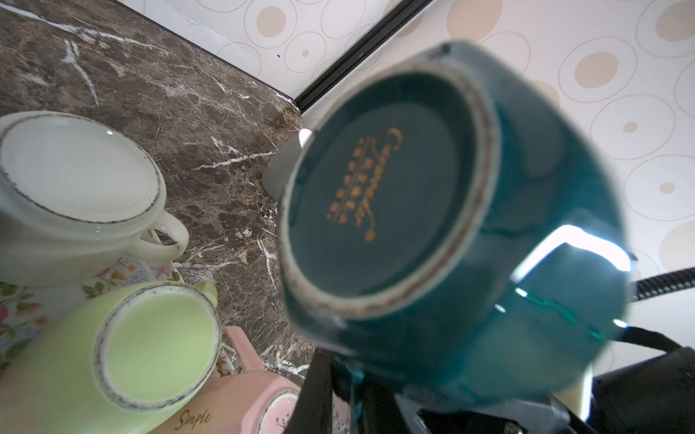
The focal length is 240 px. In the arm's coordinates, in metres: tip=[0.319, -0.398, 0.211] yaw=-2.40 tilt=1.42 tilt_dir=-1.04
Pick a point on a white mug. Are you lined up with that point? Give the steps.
White mug: pixel (83, 190)
Where the gripper would land if lowered vertically: (125, 423)
Error right in the image ~ -0.105 m
Error up in the image ~ 0.075 m
Image right, in the arm's axes = (cos(yaw), sin(yaw)) = (cos(-2.40), sin(-2.40)) = (-0.737, -0.675)
Image up, in the arm's axes = (-sin(yaw), cos(yaw)) = (0.675, -0.737)
Move = error right * image right + error up * image up = -0.105 * (-0.737, -0.675) + 0.075 * (0.675, -0.737) = (0.128, 0.016) m
New position = tip + move = (0.319, -0.398) + (0.128, 0.016) = (0.447, -0.382) m
Length of the move = sqrt(0.128**2 + 0.016**2) = 0.129 m
Lined up (within 0.02 m)? 0.129 >= 0.02, so no
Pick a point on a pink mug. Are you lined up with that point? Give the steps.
Pink mug: pixel (247, 403)
Where the gripper would land if lowered vertically: (125, 423)
Error right in the image ~ 0.023 m
Error up in the image ~ 0.001 m
Image right, in the arm's axes = (cos(yaw), sin(yaw)) = (cos(-2.40), sin(-2.40)) = (-0.737, -0.675)
Image up, in the arm's axes = (-sin(yaw), cos(yaw)) = (0.675, -0.737)
Move = error right * image right + error up * image up = 0.023 * (-0.737, -0.675) + 0.001 * (0.675, -0.737) = (-0.016, -0.016) m
New position = tip + move = (0.319, -0.398) + (-0.016, -0.016) = (0.303, -0.414) m
Length of the move = sqrt((-0.016)**2 + (-0.016)**2) = 0.023 m
Lined up (within 0.02 m)? 0.023 >= 0.02, so no
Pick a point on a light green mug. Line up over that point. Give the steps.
Light green mug: pixel (121, 362)
Where the gripper would land if lowered vertically: (125, 423)
Error right in the image ~ -0.047 m
Error up in the image ~ 0.002 m
Image right, in the arm's axes = (cos(yaw), sin(yaw)) = (cos(-2.40), sin(-2.40)) = (-0.737, -0.675)
Image up, in the arm's axes = (-sin(yaw), cos(yaw)) = (0.675, -0.737)
Move = error right * image right + error up * image up = -0.047 * (-0.737, -0.675) + 0.002 * (0.675, -0.737) = (0.036, 0.030) m
New position = tip + move = (0.319, -0.398) + (0.036, 0.030) = (0.355, -0.368) m
Length of the move = sqrt(0.036**2 + 0.030**2) = 0.047 m
Lined up before the move (within 0.02 m)? 0.047 >= 0.02, so no
